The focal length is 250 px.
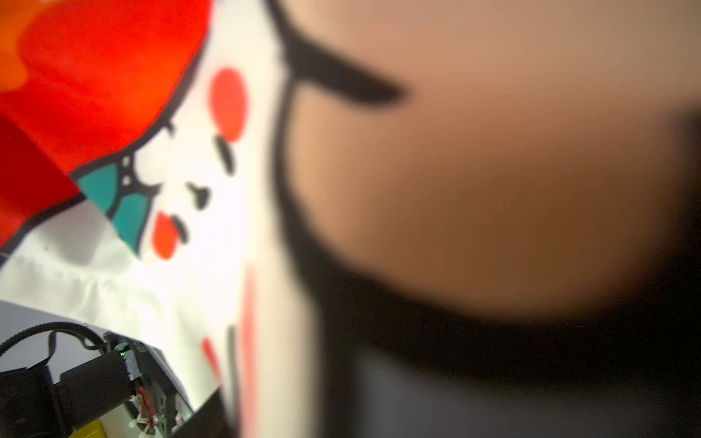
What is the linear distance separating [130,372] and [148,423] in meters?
0.072

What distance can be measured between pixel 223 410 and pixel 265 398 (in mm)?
10

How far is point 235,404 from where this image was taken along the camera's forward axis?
2.77 inches

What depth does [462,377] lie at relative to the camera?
8.3 centimetres

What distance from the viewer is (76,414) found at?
252 millimetres

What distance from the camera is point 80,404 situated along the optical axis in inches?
10.13

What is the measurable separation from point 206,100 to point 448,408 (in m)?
0.111

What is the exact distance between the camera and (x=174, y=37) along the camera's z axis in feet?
0.244

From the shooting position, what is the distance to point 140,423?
322 millimetres

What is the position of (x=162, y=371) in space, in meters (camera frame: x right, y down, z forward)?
(-0.232, 0.182, 0.297)

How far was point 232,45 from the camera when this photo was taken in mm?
68

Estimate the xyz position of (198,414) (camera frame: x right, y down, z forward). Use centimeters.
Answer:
(-4.0, 4.9, 6.3)

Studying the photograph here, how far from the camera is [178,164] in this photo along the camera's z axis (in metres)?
0.087

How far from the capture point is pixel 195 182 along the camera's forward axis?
0.273ft

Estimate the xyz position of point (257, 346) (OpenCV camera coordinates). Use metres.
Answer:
(-0.029, 0.038, 0.073)
